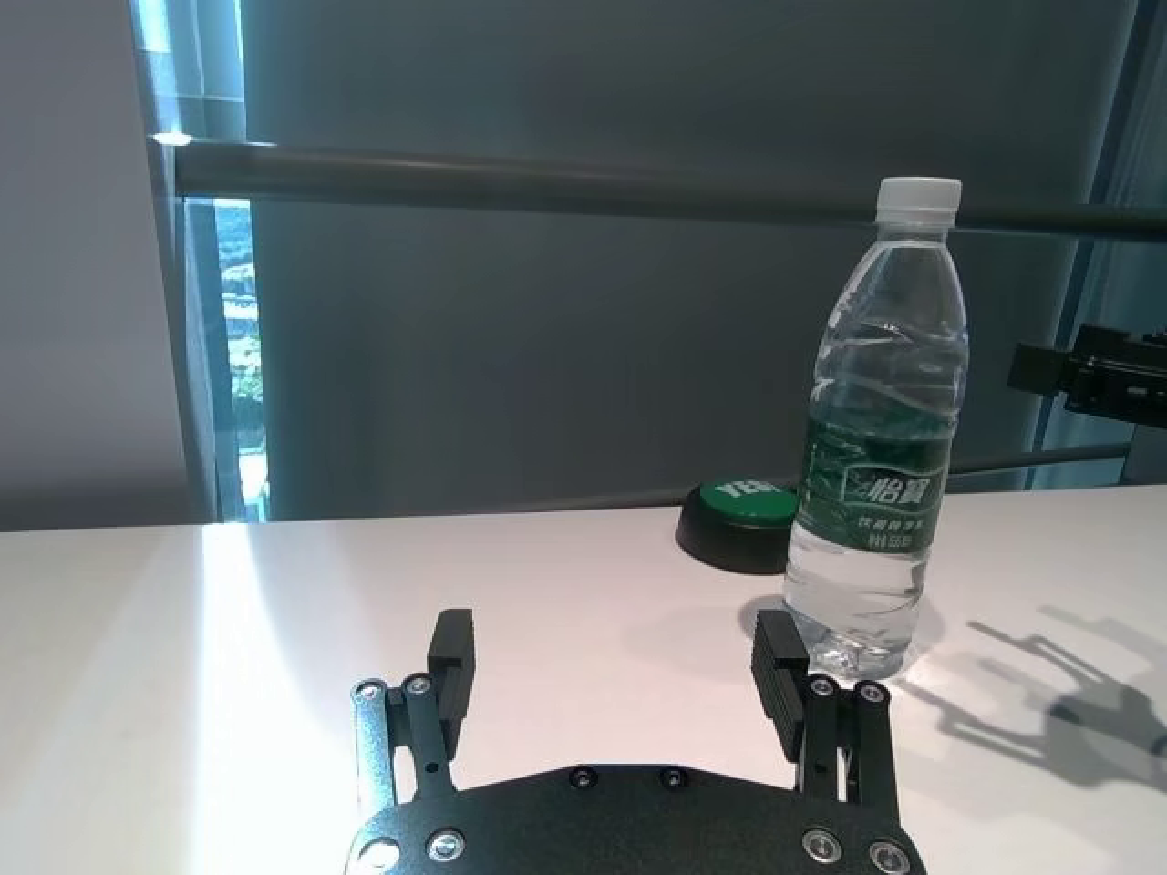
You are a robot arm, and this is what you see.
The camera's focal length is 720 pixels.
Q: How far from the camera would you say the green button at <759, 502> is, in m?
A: The green button at <759, 502> sits about 0.447 meters away.
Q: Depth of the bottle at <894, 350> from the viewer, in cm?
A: Estimated at 28.7 centimeters.
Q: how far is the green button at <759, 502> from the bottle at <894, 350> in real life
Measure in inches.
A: Roughly 7.0 inches.
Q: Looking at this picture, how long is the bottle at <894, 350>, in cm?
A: I make the bottle at <894, 350> about 21.8 centimeters.
